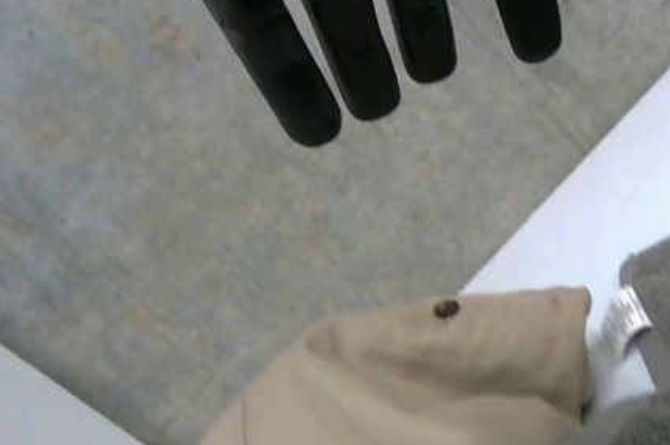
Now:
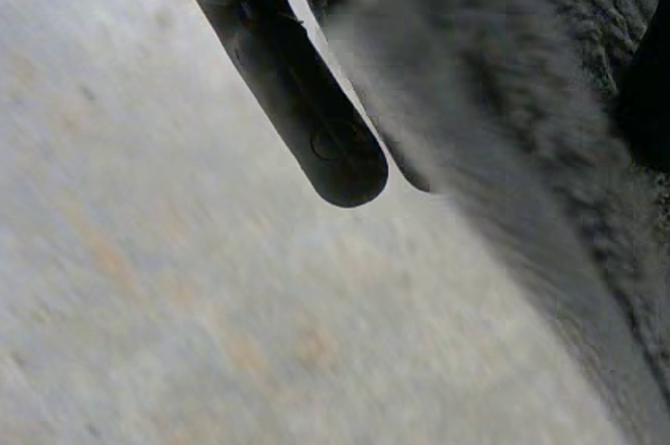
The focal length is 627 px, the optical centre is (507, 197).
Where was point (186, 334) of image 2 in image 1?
[26, 24]
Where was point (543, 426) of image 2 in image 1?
[419, 103]
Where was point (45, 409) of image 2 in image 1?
out of view
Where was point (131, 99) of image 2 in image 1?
out of view
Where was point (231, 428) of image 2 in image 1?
[99, 116]
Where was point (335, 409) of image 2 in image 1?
[204, 94]
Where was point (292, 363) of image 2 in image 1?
[150, 50]
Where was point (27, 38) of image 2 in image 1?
out of view
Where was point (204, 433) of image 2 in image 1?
[72, 122]
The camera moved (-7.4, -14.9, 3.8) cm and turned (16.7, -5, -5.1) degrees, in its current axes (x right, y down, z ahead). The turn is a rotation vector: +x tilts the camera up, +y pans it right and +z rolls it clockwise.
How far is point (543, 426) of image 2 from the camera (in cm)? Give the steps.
Same point in image 1: (419, 103)
Lens distortion: small
Without the rotation = (419, 103) rotated by (-16.7, 5, 5.1) degrees = (475, 282)
Parallax in y = 282 - 426 = -144 px
Pixels from centre = 282 - 197 = 85 px
Depth = (focal length * move down - pixels from centre * move ahead) / parallax = (627 * (-14.9) - 85 * 3.8) / (-144) = (-9342.3 - 323) / (-144) = -9665.3 / (-144) = 67.1 cm
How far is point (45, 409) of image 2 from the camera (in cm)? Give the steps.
Same point in image 1: out of view, so can't triangulate
Depth by eye ≈ 54.9 cm
